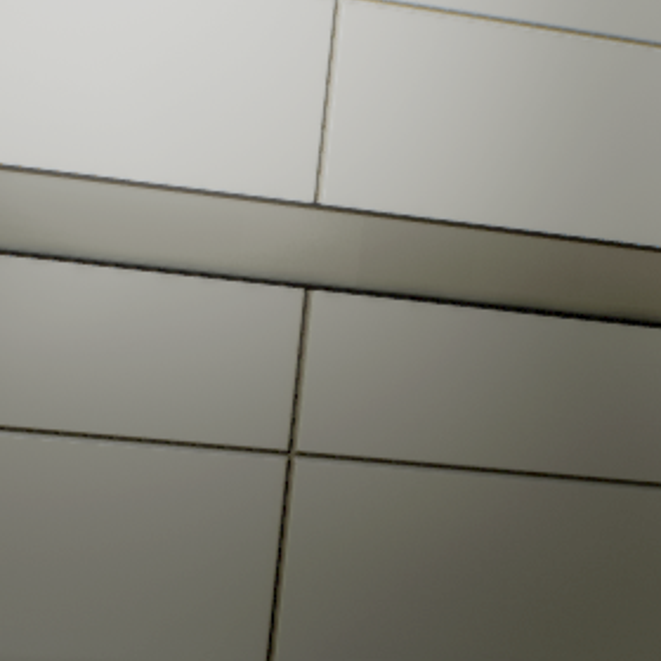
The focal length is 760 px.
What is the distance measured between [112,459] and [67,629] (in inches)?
14.5

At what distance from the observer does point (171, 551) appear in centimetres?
159

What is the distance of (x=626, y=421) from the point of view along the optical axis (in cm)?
176

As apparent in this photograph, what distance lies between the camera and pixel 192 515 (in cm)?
160

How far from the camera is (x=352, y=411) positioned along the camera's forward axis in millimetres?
1656

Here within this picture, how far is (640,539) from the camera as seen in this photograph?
177 cm

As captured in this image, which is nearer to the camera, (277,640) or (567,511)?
(277,640)

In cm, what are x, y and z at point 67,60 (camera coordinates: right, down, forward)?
(-55, -56, 156)

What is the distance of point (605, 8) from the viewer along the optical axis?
5.77ft

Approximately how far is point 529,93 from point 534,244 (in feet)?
1.15

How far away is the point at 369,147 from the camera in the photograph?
5.46 feet

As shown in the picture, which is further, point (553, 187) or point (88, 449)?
point (553, 187)

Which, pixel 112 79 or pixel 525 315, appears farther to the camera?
pixel 525 315

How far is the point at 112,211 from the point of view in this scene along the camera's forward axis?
1.52 meters

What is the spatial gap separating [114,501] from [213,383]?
32 cm

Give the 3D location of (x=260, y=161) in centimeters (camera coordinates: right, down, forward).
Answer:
(-15, -36, 162)

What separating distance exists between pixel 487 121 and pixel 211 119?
24.1 inches

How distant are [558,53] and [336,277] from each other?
730 millimetres

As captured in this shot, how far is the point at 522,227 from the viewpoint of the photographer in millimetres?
1724

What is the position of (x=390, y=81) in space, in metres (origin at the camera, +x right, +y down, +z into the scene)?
(0.13, -0.55, 1.67)

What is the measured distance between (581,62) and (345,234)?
687 millimetres
